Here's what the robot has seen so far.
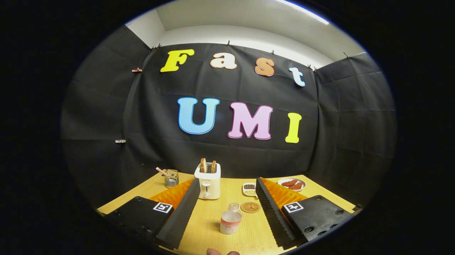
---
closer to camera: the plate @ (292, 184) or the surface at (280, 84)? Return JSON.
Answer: {"result": "plate @ (292, 184)"}
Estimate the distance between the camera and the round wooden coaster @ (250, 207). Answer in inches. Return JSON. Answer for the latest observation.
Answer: {"result_in": 15.8}
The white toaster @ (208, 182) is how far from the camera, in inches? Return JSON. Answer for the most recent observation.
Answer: {"result_in": 17.5}
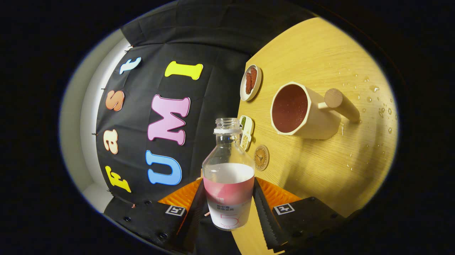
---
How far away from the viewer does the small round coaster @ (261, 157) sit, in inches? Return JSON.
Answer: {"result_in": 14.0}
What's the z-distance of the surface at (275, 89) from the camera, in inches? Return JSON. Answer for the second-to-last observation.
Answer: {"result_in": 36.1}
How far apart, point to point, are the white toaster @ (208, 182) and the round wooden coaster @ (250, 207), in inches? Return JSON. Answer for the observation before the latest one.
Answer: {"result_in": 9.0}
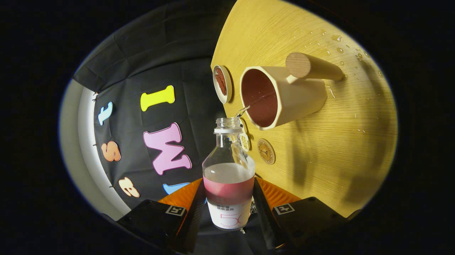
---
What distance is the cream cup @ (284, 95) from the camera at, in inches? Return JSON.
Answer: {"result_in": 3.7}
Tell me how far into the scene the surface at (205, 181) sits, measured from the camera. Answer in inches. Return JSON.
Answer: {"result_in": 4.5}
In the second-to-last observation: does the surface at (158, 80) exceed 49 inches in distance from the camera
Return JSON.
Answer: {"result": false}
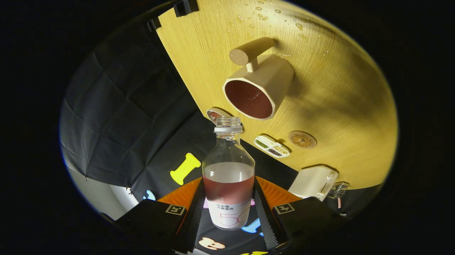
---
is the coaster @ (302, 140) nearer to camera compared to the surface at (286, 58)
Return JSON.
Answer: {"result": false}
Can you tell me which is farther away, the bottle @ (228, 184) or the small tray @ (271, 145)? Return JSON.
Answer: {"result": "small tray"}
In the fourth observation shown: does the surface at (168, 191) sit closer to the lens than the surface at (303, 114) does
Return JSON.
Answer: {"result": false}
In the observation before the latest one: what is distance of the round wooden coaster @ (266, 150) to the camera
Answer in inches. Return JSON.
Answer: {"result_in": 13.4}
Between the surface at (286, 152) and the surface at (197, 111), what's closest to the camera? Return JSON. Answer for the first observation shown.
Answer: {"result": "surface at (197, 111)"}
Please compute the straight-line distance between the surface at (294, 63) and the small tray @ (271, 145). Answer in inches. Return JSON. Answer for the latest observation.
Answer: {"result_in": 14.7}
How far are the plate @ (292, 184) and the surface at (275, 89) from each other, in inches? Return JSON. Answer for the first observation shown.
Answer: {"result_in": 34.9}
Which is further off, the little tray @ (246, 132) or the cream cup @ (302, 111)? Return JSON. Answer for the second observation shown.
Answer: {"result": "little tray"}
